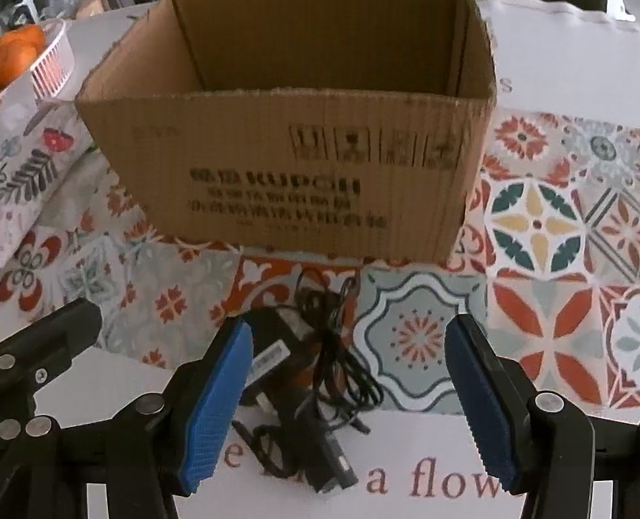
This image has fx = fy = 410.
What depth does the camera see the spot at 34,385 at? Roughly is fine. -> 10 cm
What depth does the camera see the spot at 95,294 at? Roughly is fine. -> 31 cm
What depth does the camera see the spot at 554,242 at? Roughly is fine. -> 28 cm
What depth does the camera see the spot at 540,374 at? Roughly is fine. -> 24 cm
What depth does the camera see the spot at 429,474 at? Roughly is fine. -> 22 cm
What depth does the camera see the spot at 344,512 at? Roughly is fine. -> 21 cm
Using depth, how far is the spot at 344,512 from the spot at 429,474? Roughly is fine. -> 6 cm
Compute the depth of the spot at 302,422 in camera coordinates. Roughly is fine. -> 22 cm
